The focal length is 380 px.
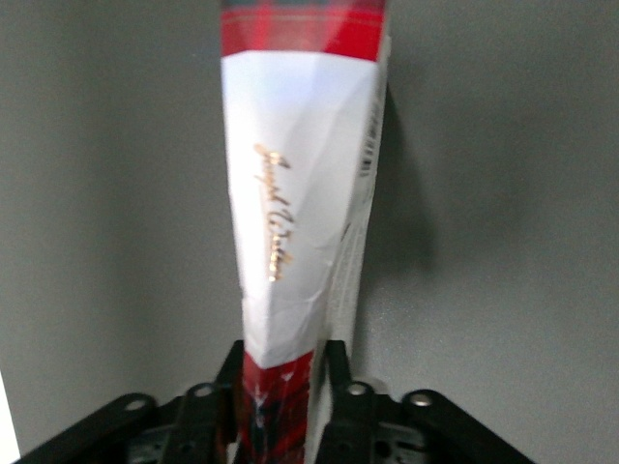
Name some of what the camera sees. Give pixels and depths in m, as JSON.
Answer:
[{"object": "box", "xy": [295, 212], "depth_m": 0.100}]

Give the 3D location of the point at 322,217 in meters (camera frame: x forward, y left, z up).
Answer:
(0.102, -0.003, 0.005)

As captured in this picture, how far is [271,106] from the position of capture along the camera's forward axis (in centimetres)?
9.3

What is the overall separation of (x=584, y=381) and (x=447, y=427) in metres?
0.126

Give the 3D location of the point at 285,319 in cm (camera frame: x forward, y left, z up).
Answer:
(10.6, 0.7, -2.3)

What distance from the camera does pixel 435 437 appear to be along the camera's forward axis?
9.5 cm

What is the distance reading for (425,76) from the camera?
170 mm

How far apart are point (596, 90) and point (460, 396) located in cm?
15.3

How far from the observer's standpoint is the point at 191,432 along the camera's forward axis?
0.294 ft

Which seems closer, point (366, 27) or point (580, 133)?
point (366, 27)

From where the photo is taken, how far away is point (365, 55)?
0.092m

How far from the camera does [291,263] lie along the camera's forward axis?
0.339 feet

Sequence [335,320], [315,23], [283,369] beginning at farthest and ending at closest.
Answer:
1. [335,320]
2. [283,369]
3. [315,23]

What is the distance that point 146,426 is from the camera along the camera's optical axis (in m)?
0.106

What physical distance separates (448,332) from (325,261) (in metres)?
0.110

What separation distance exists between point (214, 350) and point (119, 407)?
119 mm

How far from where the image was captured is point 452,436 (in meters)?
0.092

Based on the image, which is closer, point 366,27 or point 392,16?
point 366,27
